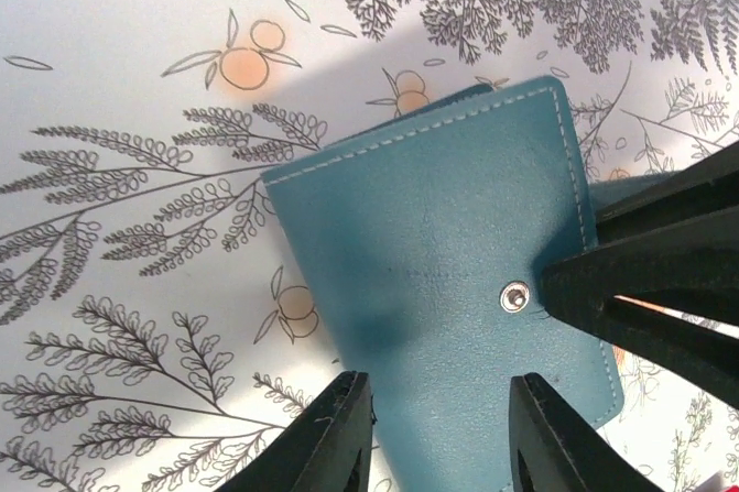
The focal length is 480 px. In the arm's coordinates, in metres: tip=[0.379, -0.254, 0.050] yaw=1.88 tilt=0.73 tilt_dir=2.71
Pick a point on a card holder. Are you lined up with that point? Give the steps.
Card holder: pixel (433, 210)
Spot straight below the gripper: (389, 373)
Offset right in the image: about 0.007 m
Offset up in the image: about 0.040 m
Image right, in the arm's axes = (cos(yaw), sin(yaw)) = (cos(1.88), sin(1.88)) = (-0.304, 0.953)
Image up, in the arm's axes = (-sin(yaw), cos(yaw)) = (-0.953, -0.304)
Move = offset right * image right + offset up * image up = 0.007 * (-0.304, 0.953) + 0.040 * (-0.953, -0.304) = (-0.040, -0.005) m
Target = tip + move = (0.379, -0.254) + (-0.040, -0.005) = (0.339, -0.259) m
Length of the move = sqrt((-0.040)^2 + (-0.005)^2) = 0.040 m
Lined up (within 0.02 m)? 0.040 >= 0.02, so no
